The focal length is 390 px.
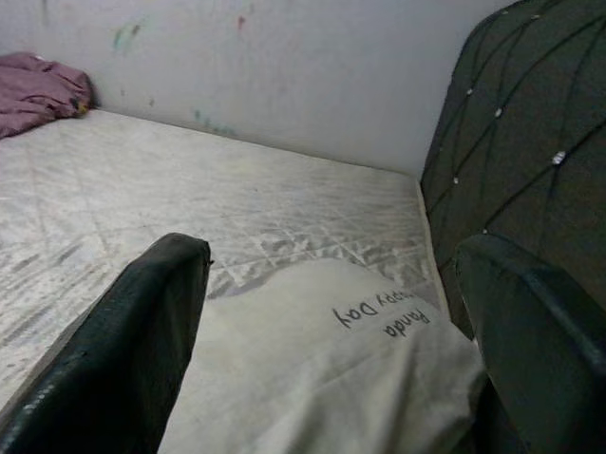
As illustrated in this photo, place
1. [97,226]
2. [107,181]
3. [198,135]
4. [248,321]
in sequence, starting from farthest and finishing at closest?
[198,135]
[107,181]
[97,226]
[248,321]

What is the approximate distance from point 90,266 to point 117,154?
0.521 meters

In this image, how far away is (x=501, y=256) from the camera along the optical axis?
8.5 cm

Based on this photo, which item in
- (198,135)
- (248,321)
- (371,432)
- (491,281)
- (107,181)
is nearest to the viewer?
(491,281)

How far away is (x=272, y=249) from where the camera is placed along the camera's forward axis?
80.3 cm

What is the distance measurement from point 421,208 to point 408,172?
247mm

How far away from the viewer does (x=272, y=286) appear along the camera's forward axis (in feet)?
1.638

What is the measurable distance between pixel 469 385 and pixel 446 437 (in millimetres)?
73

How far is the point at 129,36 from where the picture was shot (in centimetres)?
129.5

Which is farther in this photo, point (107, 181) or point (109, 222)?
point (107, 181)

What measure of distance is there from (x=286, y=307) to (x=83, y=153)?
35.80 inches

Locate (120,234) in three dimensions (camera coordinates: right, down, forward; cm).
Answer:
(-36.1, 1.4, 77.3)

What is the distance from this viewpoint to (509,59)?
67.9 cm

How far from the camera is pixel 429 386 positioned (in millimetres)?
409

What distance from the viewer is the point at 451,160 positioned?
0.908 m

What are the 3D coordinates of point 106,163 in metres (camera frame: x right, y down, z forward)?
(-0.522, -0.168, 1.038)

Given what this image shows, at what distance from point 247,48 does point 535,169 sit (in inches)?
39.47

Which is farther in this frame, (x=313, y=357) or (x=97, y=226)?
(x=97, y=226)

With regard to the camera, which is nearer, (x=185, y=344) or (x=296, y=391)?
(x=185, y=344)

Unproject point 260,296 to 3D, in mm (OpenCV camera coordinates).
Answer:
(-50, 83, 465)

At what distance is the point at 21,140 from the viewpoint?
1091 millimetres

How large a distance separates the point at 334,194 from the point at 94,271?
62.0 cm

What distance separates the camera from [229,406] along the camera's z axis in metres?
0.321
